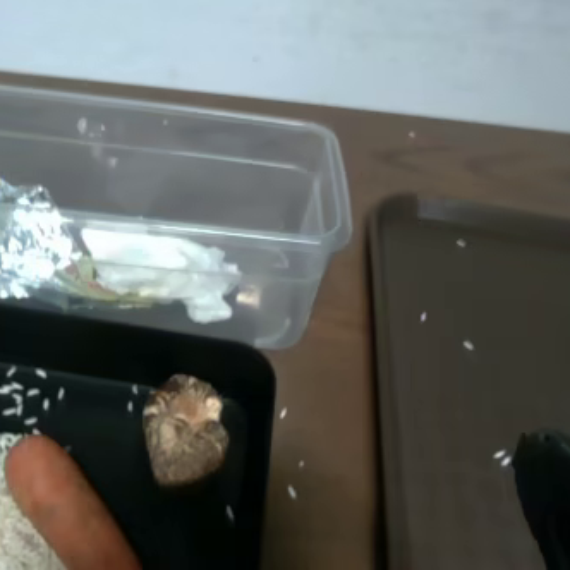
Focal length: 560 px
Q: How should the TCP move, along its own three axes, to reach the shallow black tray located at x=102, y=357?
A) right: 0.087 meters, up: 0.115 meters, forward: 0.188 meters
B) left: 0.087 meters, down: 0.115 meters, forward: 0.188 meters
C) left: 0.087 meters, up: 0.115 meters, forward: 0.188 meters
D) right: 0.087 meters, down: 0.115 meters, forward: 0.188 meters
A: B
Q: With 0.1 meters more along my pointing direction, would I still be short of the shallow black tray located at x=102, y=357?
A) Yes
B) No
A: A
